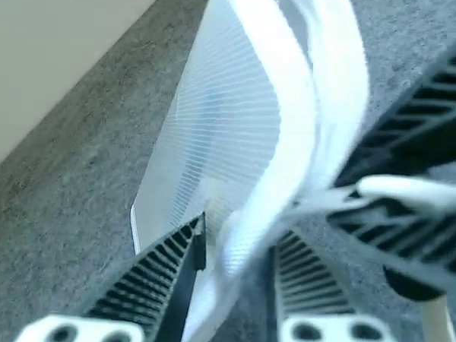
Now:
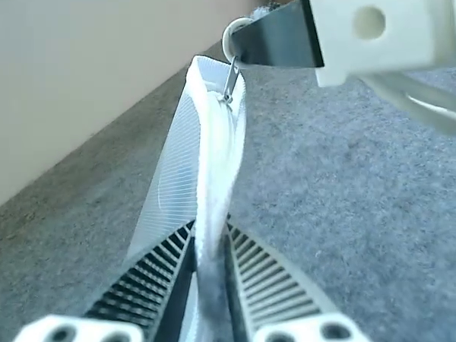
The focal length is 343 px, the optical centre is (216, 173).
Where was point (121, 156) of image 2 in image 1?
[112, 104]
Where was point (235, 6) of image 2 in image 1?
out of view
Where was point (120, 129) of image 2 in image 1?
[107, 70]
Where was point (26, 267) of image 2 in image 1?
[26, 243]
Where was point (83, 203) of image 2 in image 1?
[76, 165]
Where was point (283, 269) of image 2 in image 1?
on the gripper
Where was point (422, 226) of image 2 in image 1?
out of view
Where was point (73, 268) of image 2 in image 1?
[75, 243]
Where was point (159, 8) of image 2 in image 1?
out of view
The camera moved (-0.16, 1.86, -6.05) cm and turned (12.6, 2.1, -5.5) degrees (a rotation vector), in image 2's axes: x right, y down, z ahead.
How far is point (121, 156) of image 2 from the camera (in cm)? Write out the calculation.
Same point in image 1: (112, 104)
Lens distortion: small
Corrected for the turn = (112, 104) rotated by (-12.6, -2.1, 5.5) degrees = (104, 170)
Disparity in x = 104 − 121 = -17 px
Pixels from centre = 104 − 216 = -112 px
Depth = (focal length × move right − pixels from centre × move ahead) / disparity = (343 × (-0.16) − (-112) × (-6.05)) / (-17) = (-54.88 − 677.6) / (-17) = -732.48 / (-17) = 43.1 cm
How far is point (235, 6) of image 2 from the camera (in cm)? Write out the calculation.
Same point in image 1: out of view, so can't triangulate
Estimated depth ≈ 59.6 cm
